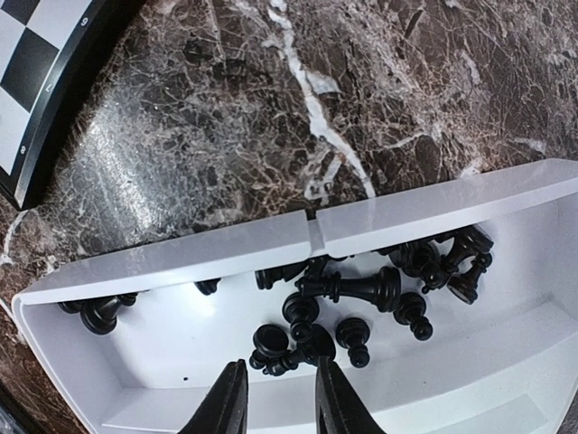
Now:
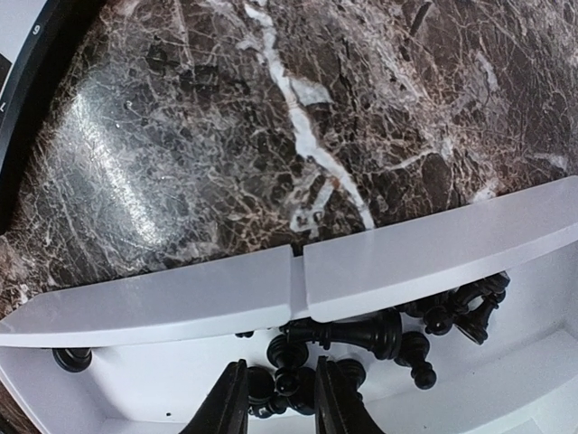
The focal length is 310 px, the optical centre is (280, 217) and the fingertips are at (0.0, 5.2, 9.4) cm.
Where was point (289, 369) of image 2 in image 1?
[303, 319]
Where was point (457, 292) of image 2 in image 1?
[449, 254]
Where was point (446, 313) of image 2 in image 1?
[439, 268]
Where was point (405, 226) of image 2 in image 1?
[401, 194]
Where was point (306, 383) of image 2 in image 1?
[317, 338]
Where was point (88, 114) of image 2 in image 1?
[129, 97]
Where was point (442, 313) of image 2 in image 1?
[436, 267]
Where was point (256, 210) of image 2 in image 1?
[276, 180]
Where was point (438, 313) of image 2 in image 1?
[432, 267]
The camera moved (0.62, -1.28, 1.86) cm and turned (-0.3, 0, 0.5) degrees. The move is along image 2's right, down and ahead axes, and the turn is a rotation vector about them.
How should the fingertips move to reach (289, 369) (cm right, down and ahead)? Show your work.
Same point in image 1: (303, 319)
Lens distortion: too large to triangulate
Estimated depth ≈ 10.7 cm
Right of the camera ≈ 0.3 cm
Down from the camera ≈ 5.7 cm
Offset = (right, down, depth) - fingertips = (0.3, 5.7, 10.7) - (0.0, 5.2, 9.4) = (0.3, 0.5, 1.3) cm
If I closed now, would that point be between the fingertips? maybe
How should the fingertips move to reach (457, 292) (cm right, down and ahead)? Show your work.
Same point in image 1: (449, 254)
Lens distortion: too large to triangulate
Estimated depth ≈ 9.8 cm
Right of the camera ≈ 6.4 cm
Down from the camera ≈ 2.7 cm
Offset = (right, down, depth) - fingertips = (6.4, 2.7, 9.8) - (0.0, 5.2, 9.4) = (6.4, -2.5, 0.4) cm
If I closed now, would that point be between the fingertips? no
